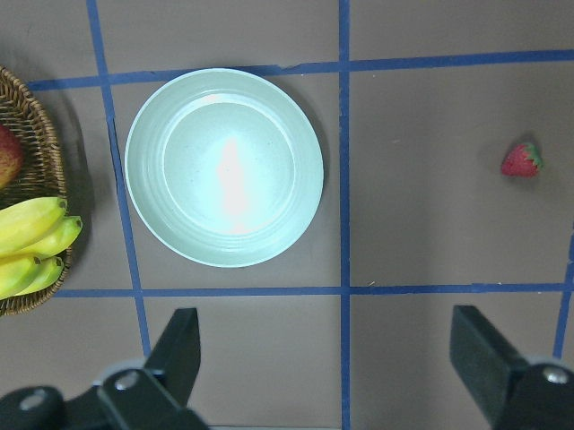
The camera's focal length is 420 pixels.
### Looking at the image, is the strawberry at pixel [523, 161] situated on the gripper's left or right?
From what I can see, right.

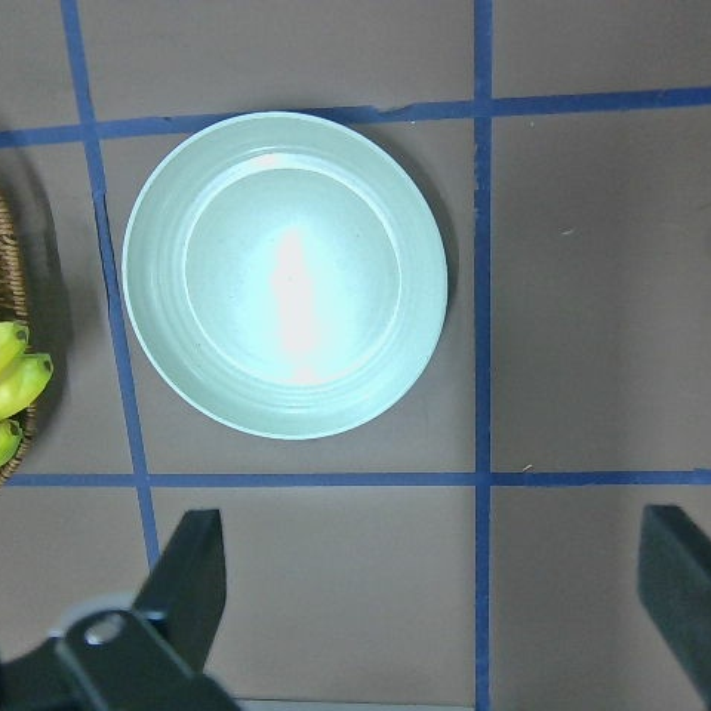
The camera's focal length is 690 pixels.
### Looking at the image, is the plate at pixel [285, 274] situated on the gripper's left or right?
From what I can see, left.

